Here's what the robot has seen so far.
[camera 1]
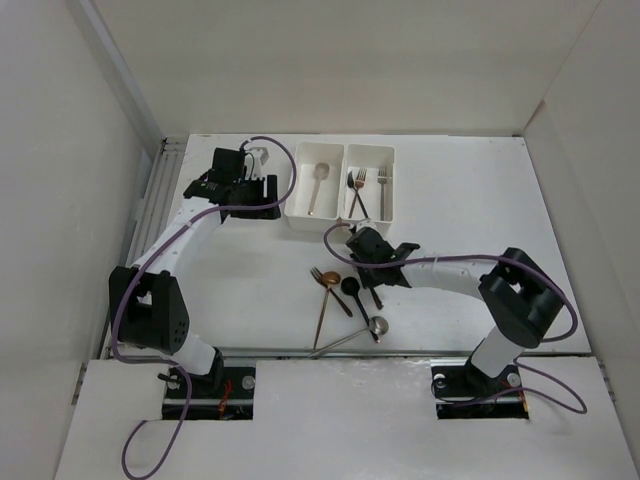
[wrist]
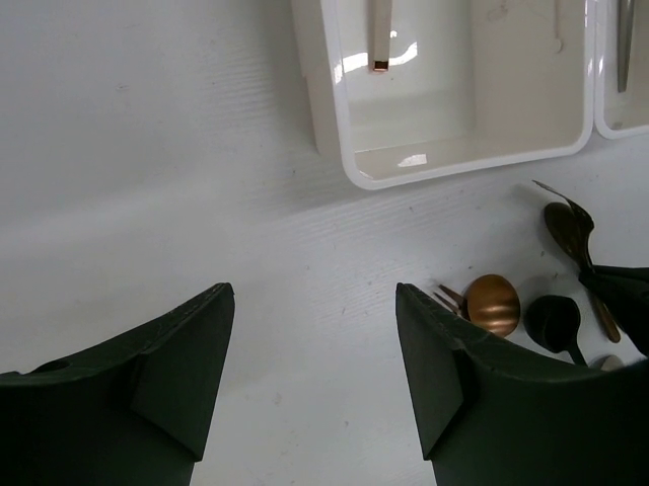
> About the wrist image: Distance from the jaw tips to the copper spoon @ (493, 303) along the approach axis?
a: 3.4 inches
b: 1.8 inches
a
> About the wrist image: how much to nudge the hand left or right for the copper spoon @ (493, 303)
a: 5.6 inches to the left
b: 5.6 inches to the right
b
